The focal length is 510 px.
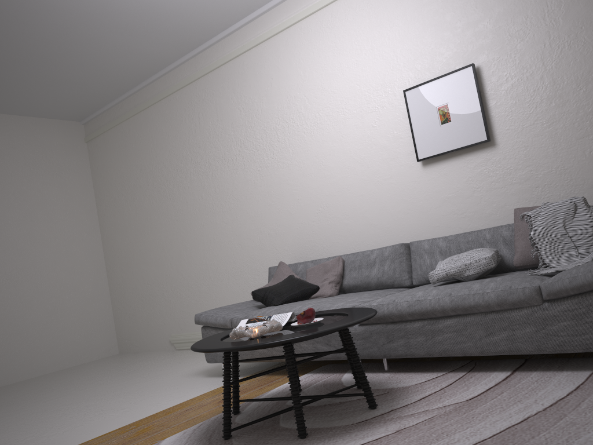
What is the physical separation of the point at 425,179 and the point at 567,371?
194cm

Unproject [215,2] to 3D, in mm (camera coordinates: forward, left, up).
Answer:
(4656, 920, 2005)

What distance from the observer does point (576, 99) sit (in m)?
3.34

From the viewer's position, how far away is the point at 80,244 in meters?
6.76

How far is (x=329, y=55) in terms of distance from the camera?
178 inches

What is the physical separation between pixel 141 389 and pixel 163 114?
3.25 meters

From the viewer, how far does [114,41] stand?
5.03 meters

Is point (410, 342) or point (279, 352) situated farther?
point (279, 352)

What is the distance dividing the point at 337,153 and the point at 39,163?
13.9 feet

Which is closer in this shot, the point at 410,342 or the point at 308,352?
the point at 410,342

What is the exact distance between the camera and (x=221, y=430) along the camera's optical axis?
2.49 meters

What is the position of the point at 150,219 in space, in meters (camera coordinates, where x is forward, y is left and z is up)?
(6.28, 2.04, 0.04)

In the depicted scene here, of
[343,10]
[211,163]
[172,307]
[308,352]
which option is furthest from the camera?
[172,307]

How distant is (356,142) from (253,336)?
245cm

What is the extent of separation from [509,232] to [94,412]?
10.1 ft

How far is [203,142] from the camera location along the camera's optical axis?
18.4ft

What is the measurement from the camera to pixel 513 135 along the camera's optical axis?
11.8 feet

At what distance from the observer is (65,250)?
6.59 m

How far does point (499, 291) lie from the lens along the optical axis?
8.42ft

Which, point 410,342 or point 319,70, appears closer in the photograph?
point 410,342

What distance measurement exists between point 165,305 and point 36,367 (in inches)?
65.5

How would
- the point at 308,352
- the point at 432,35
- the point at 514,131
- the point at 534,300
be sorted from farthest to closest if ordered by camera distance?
the point at 432,35 → the point at 514,131 → the point at 308,352 → the point at 534,300

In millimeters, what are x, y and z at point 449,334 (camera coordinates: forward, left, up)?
(2735, -704, -591)
